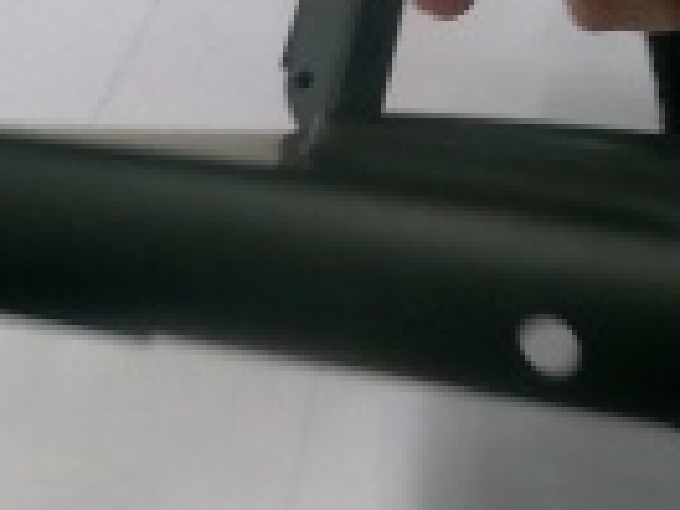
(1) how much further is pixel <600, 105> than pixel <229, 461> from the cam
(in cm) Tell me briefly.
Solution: Estimated 14.3 cm.
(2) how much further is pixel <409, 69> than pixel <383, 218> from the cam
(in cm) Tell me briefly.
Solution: Estimated 35.2 cm.
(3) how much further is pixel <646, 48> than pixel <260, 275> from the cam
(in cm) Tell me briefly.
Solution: Estimated 38.3 cm.
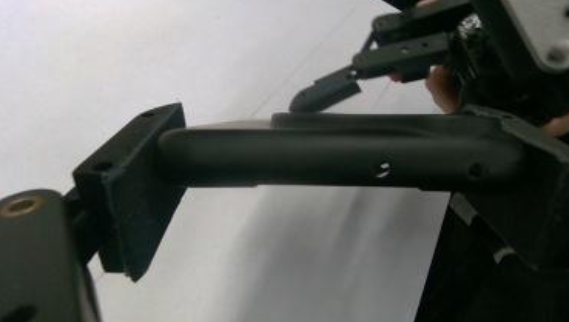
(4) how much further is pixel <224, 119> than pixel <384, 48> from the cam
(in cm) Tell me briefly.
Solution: Estimated 12.9 cm.
